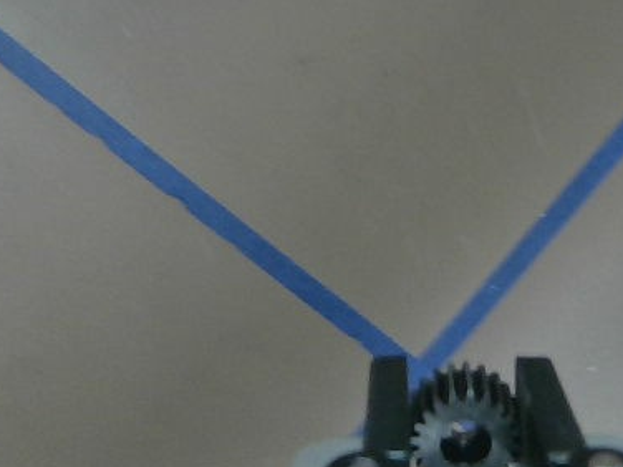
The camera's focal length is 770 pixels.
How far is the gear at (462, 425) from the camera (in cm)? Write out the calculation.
True size ≈ 1.7 cm
Endpoints: (415, 424), (516, 428)
Apparent size = √((516 − 415)² + (428 − 424)²) = 101 px
Distance from the camera = focal length × true size ÷ apparent size = 770 × 1.7 ÷ 101 = 13.0 cm
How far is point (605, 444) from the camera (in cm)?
11.6
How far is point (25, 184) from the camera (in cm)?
28.3
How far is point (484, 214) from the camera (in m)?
0.300
